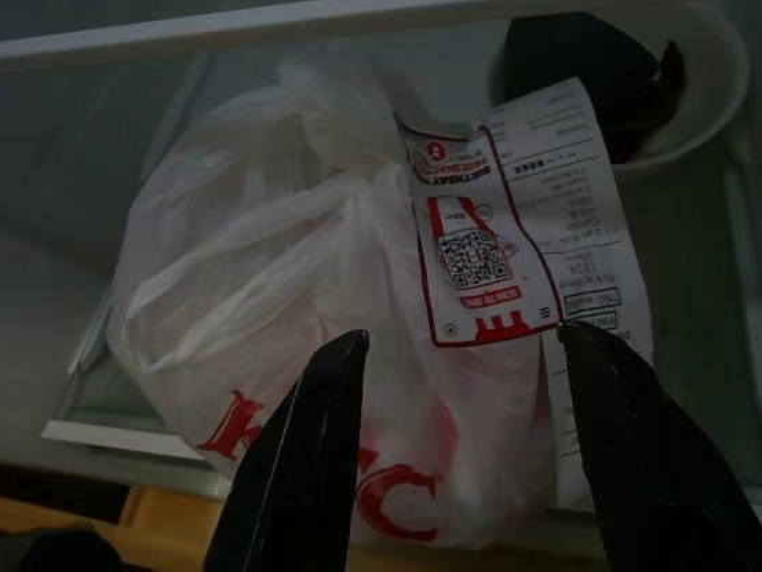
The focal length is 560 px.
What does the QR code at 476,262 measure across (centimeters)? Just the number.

2.5

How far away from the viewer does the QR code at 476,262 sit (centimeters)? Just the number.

23.2

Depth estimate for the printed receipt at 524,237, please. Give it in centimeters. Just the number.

24.3

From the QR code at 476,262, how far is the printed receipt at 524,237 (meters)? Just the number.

0.027

